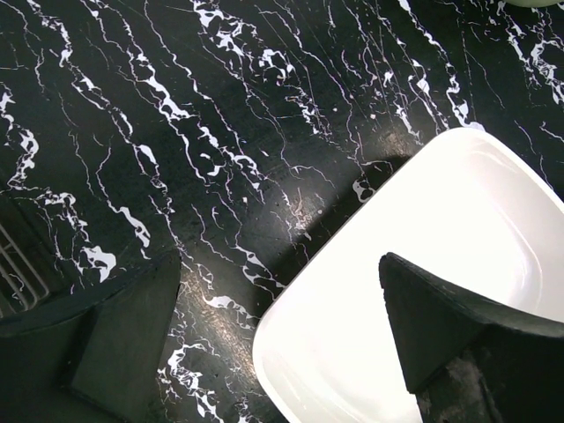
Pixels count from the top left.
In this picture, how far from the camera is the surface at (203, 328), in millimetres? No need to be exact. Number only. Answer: 396
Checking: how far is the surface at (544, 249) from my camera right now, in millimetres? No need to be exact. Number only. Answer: 413
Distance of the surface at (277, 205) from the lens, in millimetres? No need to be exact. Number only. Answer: 409
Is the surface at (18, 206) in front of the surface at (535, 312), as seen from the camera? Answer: yes
